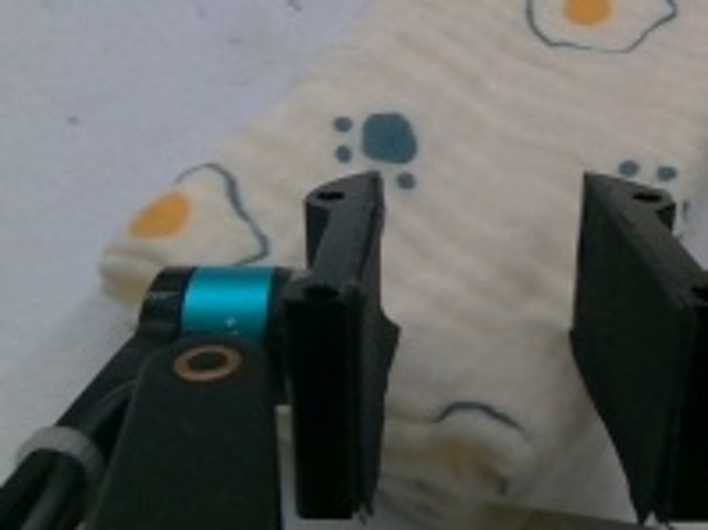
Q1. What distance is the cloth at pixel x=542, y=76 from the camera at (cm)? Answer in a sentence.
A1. From the lens, the cloth at pixel x=542, y=76 is about 12.6 cm away.

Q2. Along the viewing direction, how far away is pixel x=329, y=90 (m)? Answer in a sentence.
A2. The camera sees pixel x=329, y=90 at a depth of 0.123 m.

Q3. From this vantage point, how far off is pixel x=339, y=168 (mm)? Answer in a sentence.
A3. The camera is separated from pixel x=339, y=168 by 112 mm.

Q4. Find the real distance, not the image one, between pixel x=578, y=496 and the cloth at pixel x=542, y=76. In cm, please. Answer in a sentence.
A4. The Euclidean distance from pixel x=578, y=496 to the cloth at pixel x=542, y=76 measures 6.7 cm.

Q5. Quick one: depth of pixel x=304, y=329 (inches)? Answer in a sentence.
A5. Pixel x=304, y=329 lies at roughly 2.8 in from the camera.

